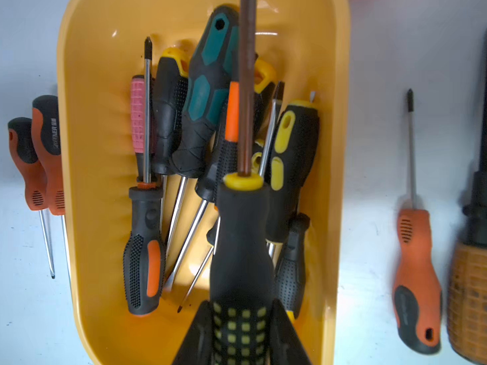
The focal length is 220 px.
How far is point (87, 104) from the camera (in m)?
0.141
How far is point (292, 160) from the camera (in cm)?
13.1
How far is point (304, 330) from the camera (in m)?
0.143
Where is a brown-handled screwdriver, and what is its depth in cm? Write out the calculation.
Location: (20, 140)
Opposite edges: (16, 118), (53, 262)
Size in pixels = √((53 - 16)² + (262 - 118)²) = 149 px
True size ≈ 14.0 cm
Depth = focal length · true size / size in pixels = 220 · 14.0 / 149 = 20.7 cm
